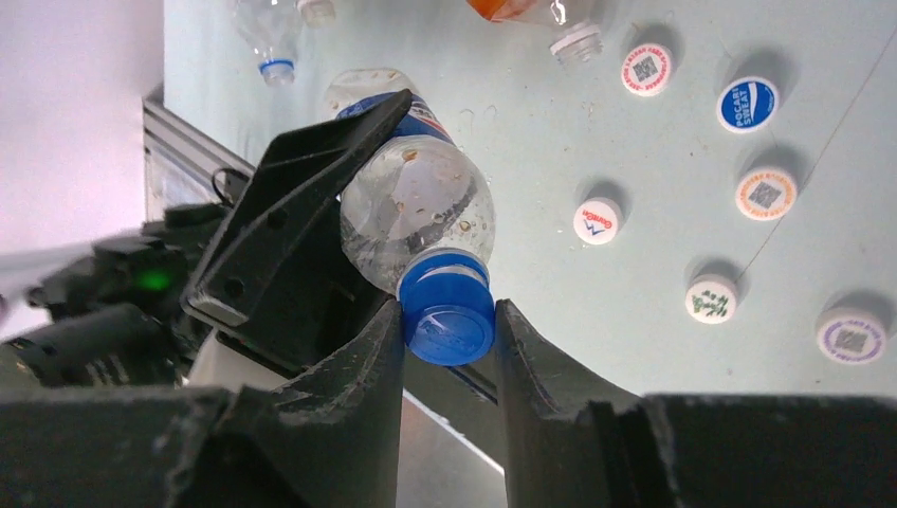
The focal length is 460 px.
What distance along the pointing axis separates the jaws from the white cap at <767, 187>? 10.5 cm
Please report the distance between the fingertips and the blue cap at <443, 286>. 1.4 cm
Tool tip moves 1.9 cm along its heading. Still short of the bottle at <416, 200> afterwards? yes
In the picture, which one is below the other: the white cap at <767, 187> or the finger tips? the finger tips
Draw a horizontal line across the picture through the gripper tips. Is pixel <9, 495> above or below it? below
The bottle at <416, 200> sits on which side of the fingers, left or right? left
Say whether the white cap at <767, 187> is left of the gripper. no
